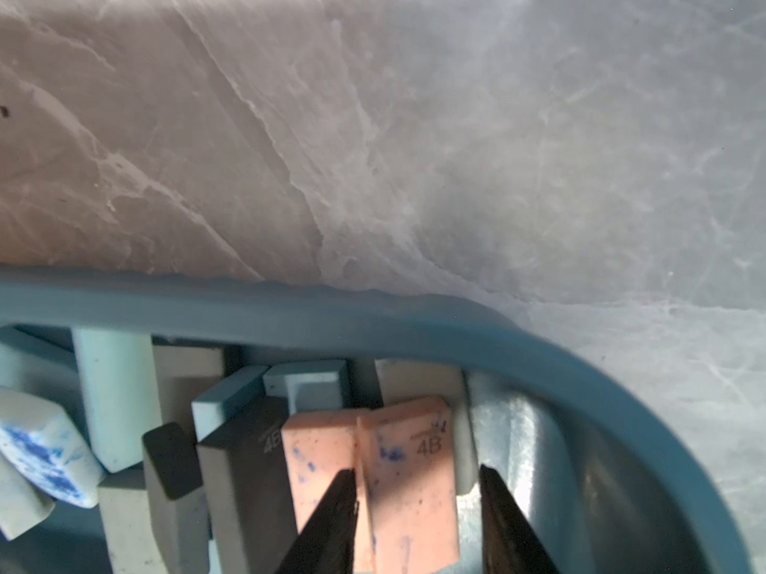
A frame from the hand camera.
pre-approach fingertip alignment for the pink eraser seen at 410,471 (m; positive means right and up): (-0.003, 0.006)
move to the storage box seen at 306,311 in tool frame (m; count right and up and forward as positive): (-0.015, 0.064, -0.022)
